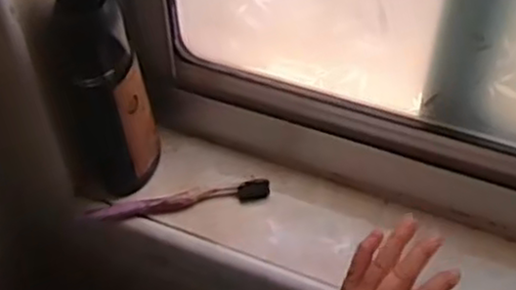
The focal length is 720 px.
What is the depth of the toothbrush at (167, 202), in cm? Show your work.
Opposite edges: (87, 217), (270, 187)
Physical size parallel to the image plane: about 17.4 cm
Size in pixels = sqrt((270 - 87)^2 + (217 - 187)^2) = 185 px
Distance = focal length * physical size / size in pixels = 720 * 17.4 / 185 = 67.7 cm
